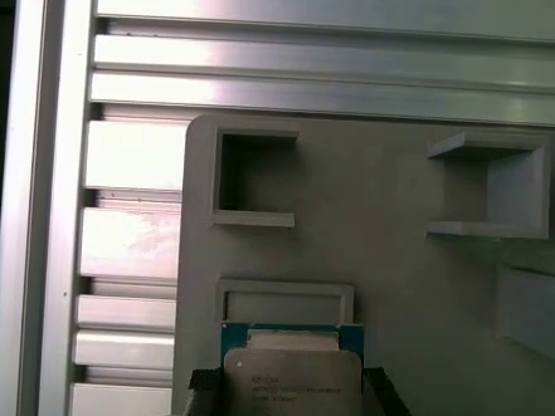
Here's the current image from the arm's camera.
- Is the cpu at <288, 406> nearer than 0.3 metres to the camera or not? True or false?
- true
- how far away is the grey plastic fixture at <402, 288> from the camera in this shot
- 0.223 metres
- How far is the point at <439, 405> from me, looking through this camera?
- 0.223 metres
- Guess how far the point at <98, 81> is from the lens.
- 0.225 metres
